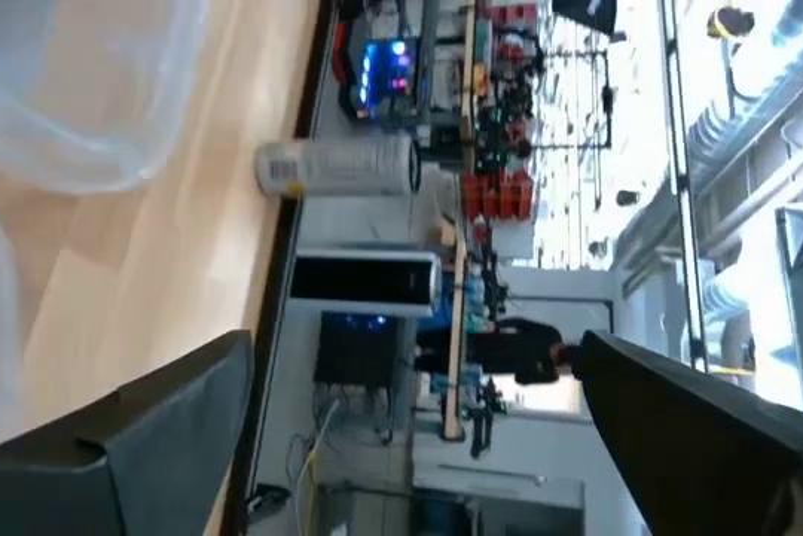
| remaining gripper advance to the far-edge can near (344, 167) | 36 cm |
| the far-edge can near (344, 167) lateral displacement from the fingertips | 4 cm to the left |
